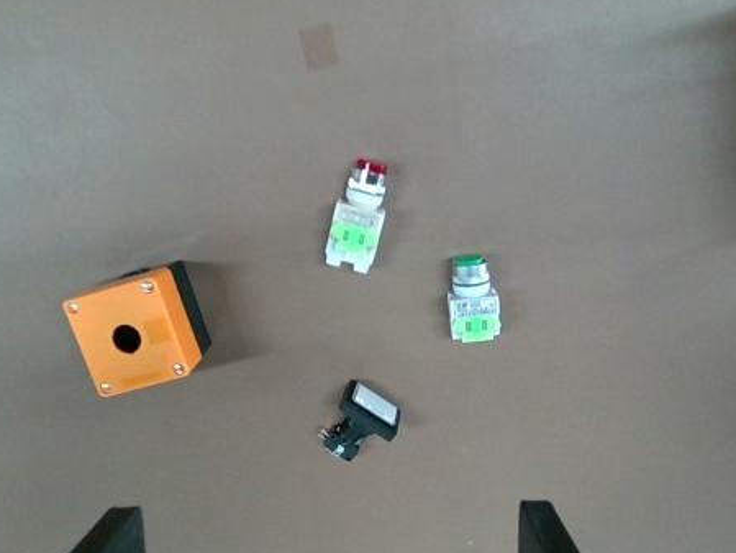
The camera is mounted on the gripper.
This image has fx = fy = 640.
Determine whether point x=649, y=530 is located at a distance greater than 280 millimeters from the camera. (Y/N) -> Y
How much distance separates the camera from point x=18, y=473, in millimetres? Tell me briefly. -> 559 millimeters.
Give me the depth of point x=135, y=394. Give it in millimetres. Tell me briefly. -> I'd say 537 millimeters.
Depth reading at point x=522, y=174, in millimetres? Tell me briefly. -> 482 millimeters, roughly.
